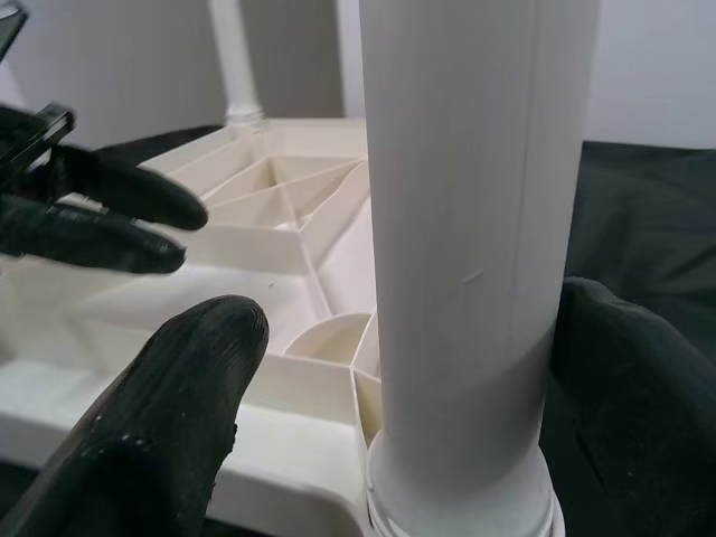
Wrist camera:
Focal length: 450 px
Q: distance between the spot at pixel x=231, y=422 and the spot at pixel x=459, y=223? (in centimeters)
5.1cm
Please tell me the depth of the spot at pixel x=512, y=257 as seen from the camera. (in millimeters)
71mm
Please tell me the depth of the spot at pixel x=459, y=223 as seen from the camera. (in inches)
2.7in
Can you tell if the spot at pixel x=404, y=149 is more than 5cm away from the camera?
Yes
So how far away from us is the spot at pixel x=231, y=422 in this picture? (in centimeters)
7.8cm
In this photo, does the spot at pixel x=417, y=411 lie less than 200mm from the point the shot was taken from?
Yes
